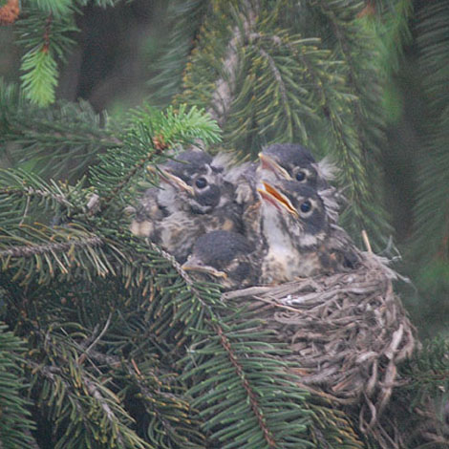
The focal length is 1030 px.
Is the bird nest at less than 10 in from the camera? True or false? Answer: false
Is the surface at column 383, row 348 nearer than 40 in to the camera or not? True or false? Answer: true
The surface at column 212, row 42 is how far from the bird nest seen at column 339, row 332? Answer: 8.0 in
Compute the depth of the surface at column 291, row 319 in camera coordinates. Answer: 23.5 in
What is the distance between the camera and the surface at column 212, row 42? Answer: 25.8 in
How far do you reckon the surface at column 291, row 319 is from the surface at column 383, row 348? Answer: 2.2 in
